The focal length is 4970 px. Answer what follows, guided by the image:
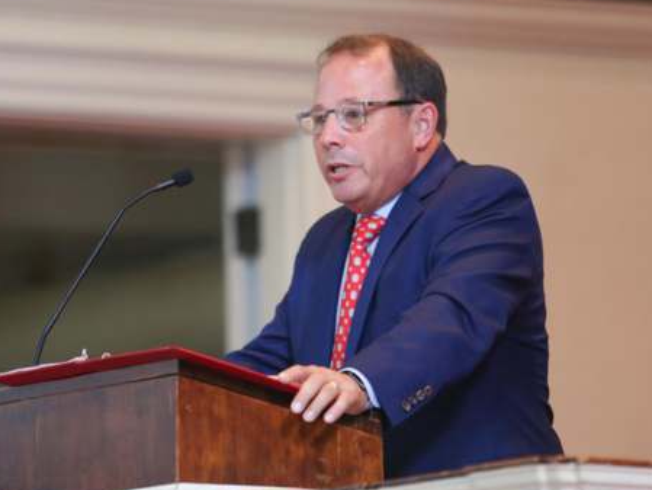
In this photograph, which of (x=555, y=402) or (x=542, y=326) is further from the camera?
(x=555, y=402)

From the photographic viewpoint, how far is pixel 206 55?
14.9 m

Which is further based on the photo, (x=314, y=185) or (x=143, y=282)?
(x=143, y=282)

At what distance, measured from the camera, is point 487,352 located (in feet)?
28.8

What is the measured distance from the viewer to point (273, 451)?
7.98 m

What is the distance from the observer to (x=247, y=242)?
51.4ft

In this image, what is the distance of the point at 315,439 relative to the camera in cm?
813

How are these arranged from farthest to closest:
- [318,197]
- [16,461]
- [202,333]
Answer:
[202,333] > [318,197] > [16,461]

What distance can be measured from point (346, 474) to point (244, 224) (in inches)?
296

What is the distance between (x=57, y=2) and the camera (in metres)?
14.6

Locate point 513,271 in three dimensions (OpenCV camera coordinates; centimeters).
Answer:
(33, 5, 885)

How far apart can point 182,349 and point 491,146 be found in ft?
25.2

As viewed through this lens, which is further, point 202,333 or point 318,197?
point 202,333

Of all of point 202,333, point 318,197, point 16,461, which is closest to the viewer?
point 16,461

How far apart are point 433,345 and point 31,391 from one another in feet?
2.31

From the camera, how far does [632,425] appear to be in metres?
15.5

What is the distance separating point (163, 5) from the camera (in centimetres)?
1481

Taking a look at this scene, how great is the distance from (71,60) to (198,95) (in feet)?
1.54

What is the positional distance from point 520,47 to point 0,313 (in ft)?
25.7

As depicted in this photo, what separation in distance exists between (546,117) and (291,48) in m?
0.99

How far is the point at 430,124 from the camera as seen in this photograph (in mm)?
9454

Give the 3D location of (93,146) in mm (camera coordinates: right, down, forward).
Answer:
(-725, -308, 15519)

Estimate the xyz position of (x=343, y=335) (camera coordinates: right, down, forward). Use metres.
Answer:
(0.03, 0.17, 9.30)
